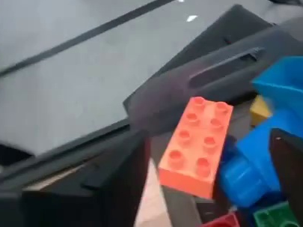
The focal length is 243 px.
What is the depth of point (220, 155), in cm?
13.5
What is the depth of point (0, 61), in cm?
169.3
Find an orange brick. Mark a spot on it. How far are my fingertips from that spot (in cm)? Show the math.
Where the fingertips would meet: at (207, 136), depth ≈ 11.0 cm
Orange brick: at (194, 144), depth ≈ 13.7 cm
Ahead = object depth − fingertip depth = 13.7 − 11.0 = 2.7 cm
Right of the fingertips ≈ -0.5 cm
Down from the fingertips ≈ 0.9 cm
Straight-line distance = √(ahead² + right² + down²) = √(2.7² + (-0.5)² + 0.9²) = 2.9 cm
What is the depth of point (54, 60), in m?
1.557
